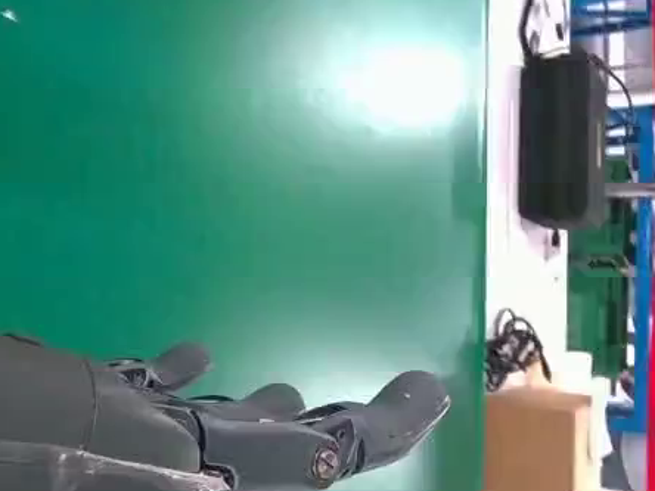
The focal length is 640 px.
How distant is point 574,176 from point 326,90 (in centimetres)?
53.4

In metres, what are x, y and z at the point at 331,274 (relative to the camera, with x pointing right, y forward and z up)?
(0.002, 0.486, -0.022)

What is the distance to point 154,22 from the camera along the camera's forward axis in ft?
1.081

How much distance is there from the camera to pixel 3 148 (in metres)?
0.257

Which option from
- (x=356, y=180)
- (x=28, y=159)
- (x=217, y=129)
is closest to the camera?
(x=28, y=159)

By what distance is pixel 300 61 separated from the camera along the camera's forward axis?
45.0cm

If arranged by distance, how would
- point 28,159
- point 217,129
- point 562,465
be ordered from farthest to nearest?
point 562,465 > point 217,129 > point 28,159

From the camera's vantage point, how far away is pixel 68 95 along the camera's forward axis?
0.933 feet

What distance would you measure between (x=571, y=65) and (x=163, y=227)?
2.454 ft

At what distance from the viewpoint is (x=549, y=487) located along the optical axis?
0.742m

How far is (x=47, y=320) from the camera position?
0.276m

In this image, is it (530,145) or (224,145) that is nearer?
(224,145)

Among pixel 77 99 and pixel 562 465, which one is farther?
pixel 562 465

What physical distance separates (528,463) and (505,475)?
0.032 m

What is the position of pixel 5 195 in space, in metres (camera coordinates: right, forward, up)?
(-0.134, 0.257, 0.021)

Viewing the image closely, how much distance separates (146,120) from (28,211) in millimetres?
85

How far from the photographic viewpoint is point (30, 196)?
0.879 ft

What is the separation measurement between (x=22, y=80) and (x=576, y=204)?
2.579 ft

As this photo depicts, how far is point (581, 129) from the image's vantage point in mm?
893

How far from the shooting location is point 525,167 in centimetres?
92.9

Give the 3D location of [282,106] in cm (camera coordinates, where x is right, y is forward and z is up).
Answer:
(-3.1, 43.2, 9.4)

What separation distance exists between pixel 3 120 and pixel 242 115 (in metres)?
0.162
